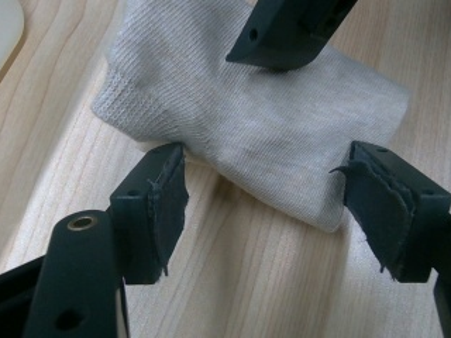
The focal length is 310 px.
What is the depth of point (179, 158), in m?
0.084
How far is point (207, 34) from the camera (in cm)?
8.3
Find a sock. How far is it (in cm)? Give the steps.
Pixel: (257, 120)
Opposite edges: (119, 35), (348, 147)
Size in the image = sqrt((348 - 119)^2 + (147 - 35)^2) = 255 px
Real size: about 6.9 cm
Distance from the camera = focal length * real size / size in the image = 310 * 6.9 / 255 = 8.4 cm
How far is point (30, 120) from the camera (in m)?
0.134
